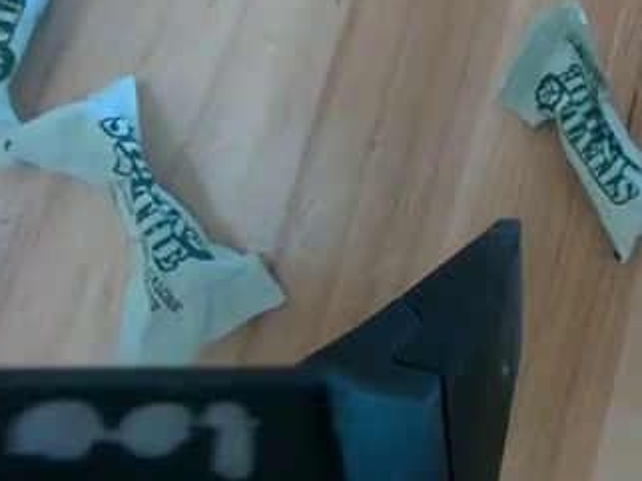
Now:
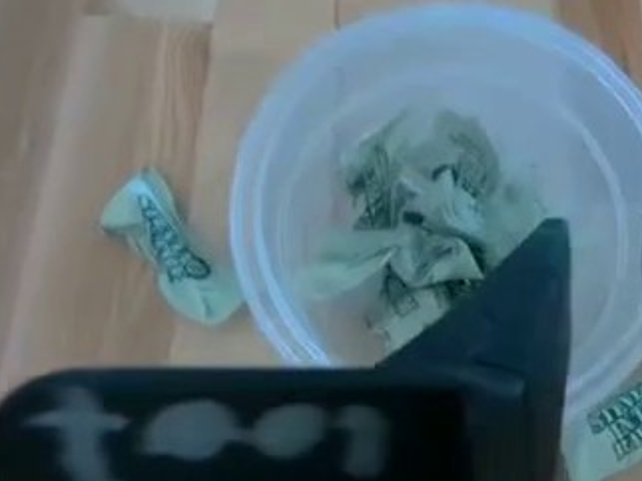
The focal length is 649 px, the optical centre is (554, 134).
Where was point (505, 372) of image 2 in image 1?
on the gripper
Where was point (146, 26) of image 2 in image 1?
out of view
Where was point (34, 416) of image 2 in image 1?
on the gripper
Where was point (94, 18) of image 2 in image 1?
out of view
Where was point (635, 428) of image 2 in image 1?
out of view
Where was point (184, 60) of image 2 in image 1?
out of view
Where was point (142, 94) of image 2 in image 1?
out of view
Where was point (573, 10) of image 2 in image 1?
out of view
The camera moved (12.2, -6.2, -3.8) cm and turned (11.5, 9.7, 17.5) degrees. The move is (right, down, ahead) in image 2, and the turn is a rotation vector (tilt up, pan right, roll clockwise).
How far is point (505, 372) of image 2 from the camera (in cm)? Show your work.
In image 1: it moves with the camera, so can't triangulate
Depth by eye ~ 5.9 cm
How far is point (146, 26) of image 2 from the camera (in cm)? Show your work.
In image 1: out of view, so can't triangulate
Depth by eye ~ 23.7 cm
